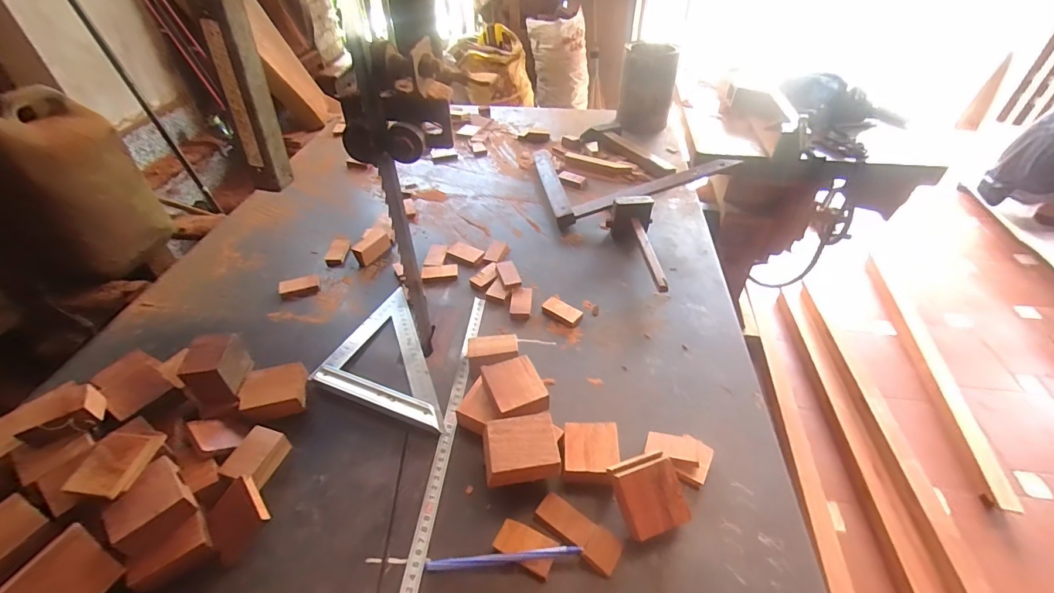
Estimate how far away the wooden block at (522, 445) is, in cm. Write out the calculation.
Edges: (484, 457), (558, 446)
Physical size across the line of sight ≈ 7.4 cm
Size in the image = √((558 − 484)² + (457 − 446)²) = 75 px
Focal length ≈ 450 px
Depth = focal length × physical size / size in the image = 450 × 7.4 / 75 = 44.4 cm
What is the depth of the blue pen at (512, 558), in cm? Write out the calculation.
Edges: (424, 567), (581, 549)
Physical size across the line of sight ≈ 14.0 cm
Size in the image = √((581 − 424)² + (567 − 549)²) = 158 px
Depth = focal length × physical size / size in the image = 450 × 14.0 / 158 = 39.9 cm
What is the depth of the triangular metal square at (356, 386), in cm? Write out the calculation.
Edges: (346, 338), (439, 432)
Physical size across the line of sight ≈ 17.0 cm
Size in the image = √((439 − 346)² + (432 − 338)²) = 132 px
Depth = focal length × physical size / size in the image = 450 × 17.0 / 132 = 58.0 cm
